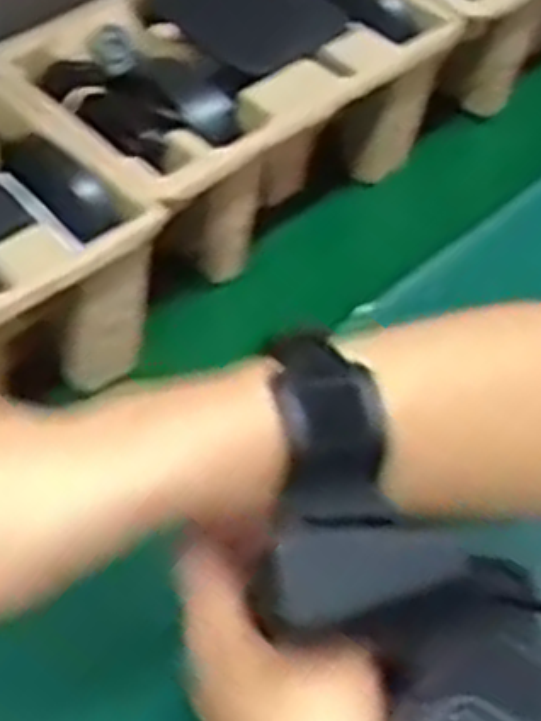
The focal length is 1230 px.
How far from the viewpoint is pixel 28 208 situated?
0.56 metres

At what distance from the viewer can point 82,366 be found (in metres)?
0.60

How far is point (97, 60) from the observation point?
643 mm

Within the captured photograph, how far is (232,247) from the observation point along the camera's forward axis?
64.4cm

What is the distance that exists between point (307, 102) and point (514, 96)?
0.695 feet

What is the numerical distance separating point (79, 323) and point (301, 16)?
8.46 inches

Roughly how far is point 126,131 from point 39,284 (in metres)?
0.11

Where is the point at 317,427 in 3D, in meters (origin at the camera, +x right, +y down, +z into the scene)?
(0.014, 0.021, 0.405)

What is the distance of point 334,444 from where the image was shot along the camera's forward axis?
40.7 centimetres

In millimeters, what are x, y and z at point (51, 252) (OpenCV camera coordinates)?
(-96, -47, 536)

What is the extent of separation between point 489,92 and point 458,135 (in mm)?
33

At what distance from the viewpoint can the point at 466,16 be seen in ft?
2.20

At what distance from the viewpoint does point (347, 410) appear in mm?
408

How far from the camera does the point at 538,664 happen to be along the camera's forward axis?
1.705 feet

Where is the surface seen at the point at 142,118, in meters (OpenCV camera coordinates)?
(-0.062, -0.117, 0.587)

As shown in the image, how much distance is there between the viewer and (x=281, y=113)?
605 mm

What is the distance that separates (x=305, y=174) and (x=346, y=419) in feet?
1.13
